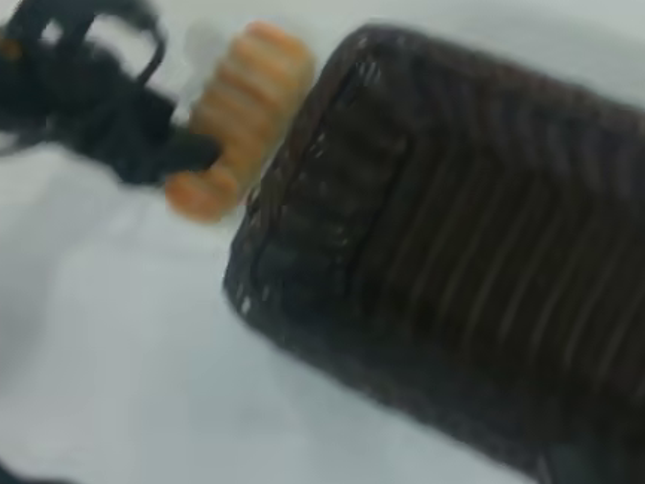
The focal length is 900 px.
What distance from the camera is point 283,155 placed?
55.0 cm

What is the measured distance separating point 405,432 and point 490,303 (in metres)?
0.097

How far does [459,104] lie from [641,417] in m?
0.210

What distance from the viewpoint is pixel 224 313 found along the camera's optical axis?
63.4 cm

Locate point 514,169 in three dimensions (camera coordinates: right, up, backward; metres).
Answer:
(0.122, 0.046, -0.572)

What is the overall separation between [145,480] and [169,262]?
0.153 metres

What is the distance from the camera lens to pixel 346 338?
52.8 centimetres

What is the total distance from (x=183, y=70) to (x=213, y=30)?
0.038 meters

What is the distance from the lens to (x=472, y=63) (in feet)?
1.660

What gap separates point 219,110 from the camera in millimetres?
644

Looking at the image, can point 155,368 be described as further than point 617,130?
Yes

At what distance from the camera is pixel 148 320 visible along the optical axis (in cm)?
65.5

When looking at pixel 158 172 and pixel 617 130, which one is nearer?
pixel 617 130

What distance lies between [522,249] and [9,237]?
40.1 centimetres

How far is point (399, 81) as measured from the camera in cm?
55.5

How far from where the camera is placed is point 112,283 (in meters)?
0.675

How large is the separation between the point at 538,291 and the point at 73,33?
31.5 cm

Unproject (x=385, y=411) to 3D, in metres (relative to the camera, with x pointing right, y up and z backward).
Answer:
(0.040, -0.108, -0.569)

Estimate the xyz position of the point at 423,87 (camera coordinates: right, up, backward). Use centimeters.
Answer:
(6.1, 9.4, -55.1)

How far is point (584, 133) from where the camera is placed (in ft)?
1.605
